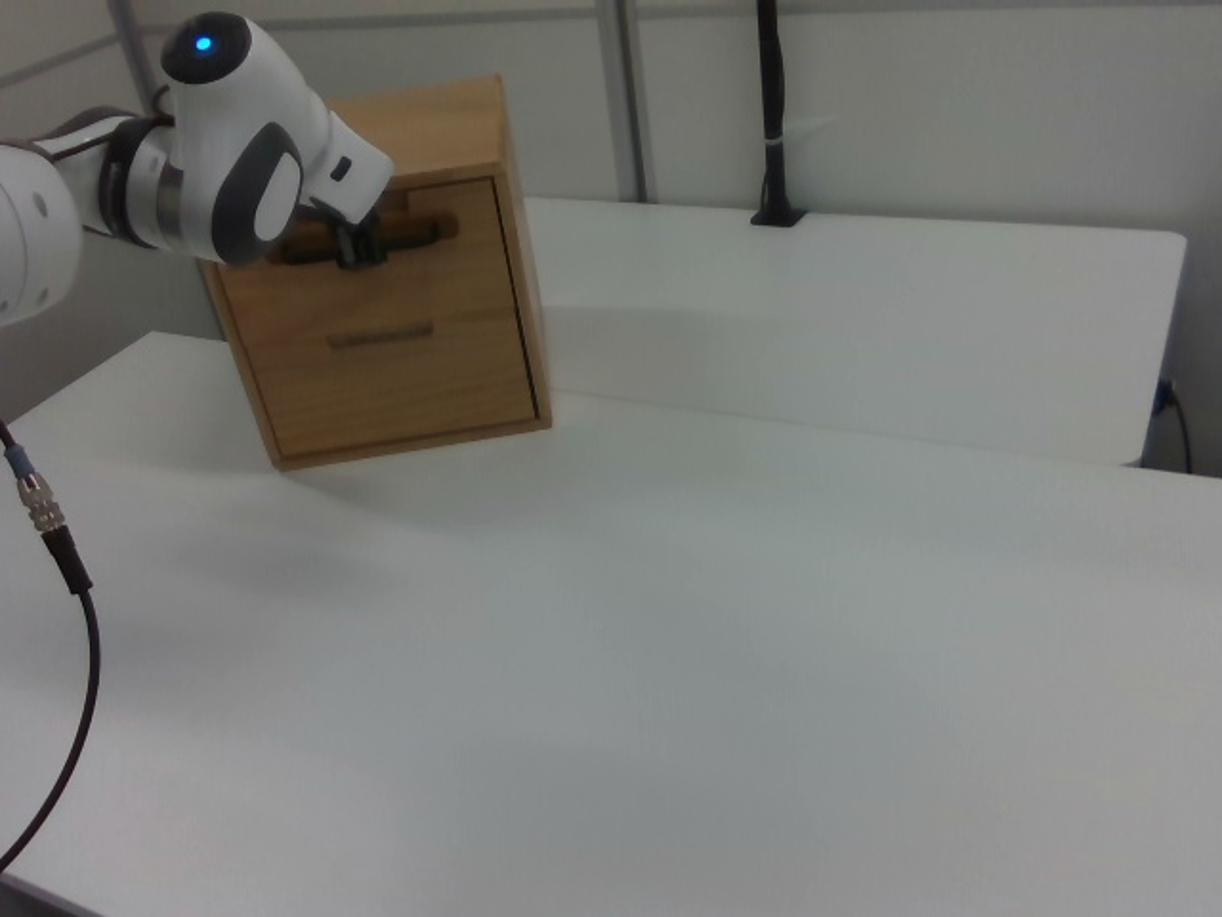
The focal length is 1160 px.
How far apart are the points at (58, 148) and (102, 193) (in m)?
0.047
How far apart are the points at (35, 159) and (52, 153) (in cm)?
16.4
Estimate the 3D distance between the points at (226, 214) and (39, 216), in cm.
21.1
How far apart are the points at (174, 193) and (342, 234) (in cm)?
23.2
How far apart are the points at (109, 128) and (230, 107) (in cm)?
10.9
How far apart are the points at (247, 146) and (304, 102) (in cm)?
7.4
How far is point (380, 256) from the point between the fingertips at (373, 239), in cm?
3.0
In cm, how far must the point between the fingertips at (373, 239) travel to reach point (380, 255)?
3.2
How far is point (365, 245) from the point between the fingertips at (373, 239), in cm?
5.8
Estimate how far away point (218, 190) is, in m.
0.863
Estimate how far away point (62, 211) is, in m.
0.685
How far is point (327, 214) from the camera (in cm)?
105.5
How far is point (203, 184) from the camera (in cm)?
86.3
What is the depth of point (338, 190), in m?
0.978
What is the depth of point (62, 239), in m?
0.685
